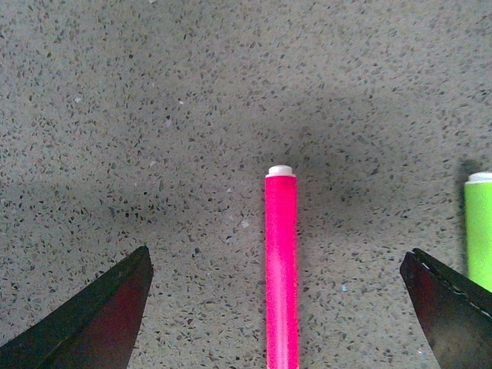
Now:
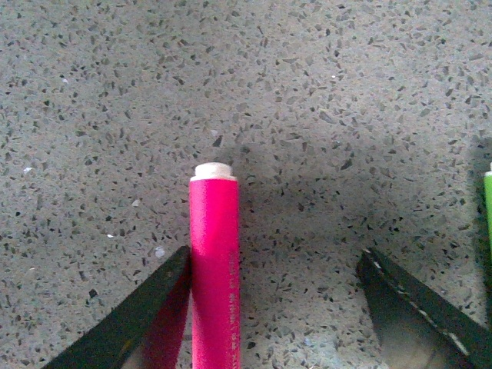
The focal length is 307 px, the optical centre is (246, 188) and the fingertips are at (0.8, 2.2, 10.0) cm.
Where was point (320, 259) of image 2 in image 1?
[354, 234]
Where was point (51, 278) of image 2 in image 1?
[167, 238]
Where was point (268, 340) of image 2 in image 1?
[317, 286]
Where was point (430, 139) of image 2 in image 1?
[430, 158]
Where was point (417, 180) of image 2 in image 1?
[421, 184]
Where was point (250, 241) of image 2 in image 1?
[307, 220]
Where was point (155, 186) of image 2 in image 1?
[244, 179]
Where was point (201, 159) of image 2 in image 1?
[276, 162]
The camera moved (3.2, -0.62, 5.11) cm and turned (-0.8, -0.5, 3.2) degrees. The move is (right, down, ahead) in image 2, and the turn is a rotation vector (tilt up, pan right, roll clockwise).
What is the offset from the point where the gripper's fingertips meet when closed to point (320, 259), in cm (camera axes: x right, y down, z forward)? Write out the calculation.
In image 1: (354, 234)
Lens distortion: small
Corrected for the turn = (354, 234) rotated by (0.8, 0.5, -3.2) degrees = (359, 224)
Shift in x = 359 - 320 = 39 px
Pixels from centre = 359 - 246 = 113 px
Depth = (focal length · move right - pixels from centre · move ahead) / shift = (307 · 3.2 - 113 · 5.11) / 39 = (982.4 - 577.43) / 39 = 404.97 / 39 = 10.4 cm
Right of the camera = (x - centre x) · depth / focal length = (320 - 246) · 10.4 / 307 = 2.5 cm
Down from the camera = (y - centre y) · depth / focal length = (259 - 188) · 10.4 / 307 = 2.4 cm
From the fingertips = (right, down, depth) - fingertips = (2.5, 2.4, 10.4) - (0.8, 2.2, 10.0) = (1.7, 0.2, 0.4) cm
Would closing now pinch that exact spot? yes
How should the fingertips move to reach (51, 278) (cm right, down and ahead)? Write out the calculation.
In image 1: (167, 238)
Lens distortion: small
Corrected for the turn = (167, 238) rotated by (0.8, 0.5, -3.2) degrees = (173, 238)
Shift in x = 173 - 51 = 122 px
Pixels from centre = 173 - 246 = -73 px
Depth = (focal length · move right - pixels from centre · move ahead) / shift = (307 · 3.2 - (-73) · 5.11) / 122 = (982.4 - (-373.03)) / 122 = 1355.43 / 122 = 11.1 cm
Right of the camera = (x - centre x) · depth / focal length = (51 - 246) · 11.1 / 307 = -7.1 cm
Down from the camera = (y - centre y) · depth / focal length = (278 - 188) · 11.1 / 307 = 3.3 cm
From the fingertips = (right, down, depth) - fingertips = (-7.1, 3.3, 11.1) - (0.8, 2.2, 10.0) = (-7.9, 1.1, 1.1) cm
Would closing now pinch that exact spot? no
